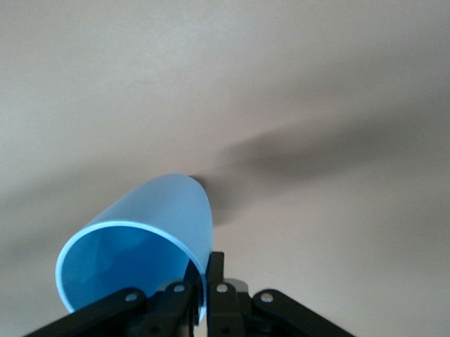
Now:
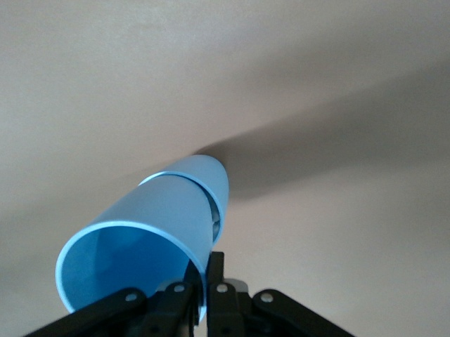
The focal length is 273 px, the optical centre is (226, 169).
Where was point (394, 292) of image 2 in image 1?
[348, 298]
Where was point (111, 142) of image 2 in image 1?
[115, 165]
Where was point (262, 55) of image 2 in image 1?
[229, 104]
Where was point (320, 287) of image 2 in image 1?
[286, 292]
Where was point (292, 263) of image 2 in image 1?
[261, 269]
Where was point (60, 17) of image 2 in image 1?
[82, 74]
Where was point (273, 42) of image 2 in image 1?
[237, 95]
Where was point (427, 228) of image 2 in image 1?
[370, 243]
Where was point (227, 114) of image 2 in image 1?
[204, 147]
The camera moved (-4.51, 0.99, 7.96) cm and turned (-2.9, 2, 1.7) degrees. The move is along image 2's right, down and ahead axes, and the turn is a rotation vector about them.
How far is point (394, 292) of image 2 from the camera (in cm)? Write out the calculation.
Same point in image 1: (348, 298)
Lens distortion: small
Corrected for the turn = (348, 298) rotated by (2.9, -2, -1.7) degrees = (338, 276)
Shift in x = 338 - 394 = -56 px
Pixels from centre = 338 - 226 = 112 px
Depth = (focal length × move right - pixels from centre × move ahead) / shift = (273 × (-4.51) - 112 × 7.96) / (-56) = (-1231.23 - 891.52) / (-56) = -2122.75 / (-56) = 37.9 cm
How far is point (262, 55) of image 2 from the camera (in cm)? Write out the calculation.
Same point in image 1: (229, 104)
Lens distortion: small
Corrected for the turn = (229, 104) rotated by (2.9, -2, -1.7) degrees = (217, 89)
Shift in x = 217 - 262 = -45 px
Pixels from centre = 217 - 226 = -9 px
Depth = (focal length × move right - pixels from centre × move ahead) / shift = (273 × (-4.51) - (-9) × 7.96) / (-45) = (-1231.23 - (-71.64)) / (-45) = -1159.59 / (-45) = 25.8 cm
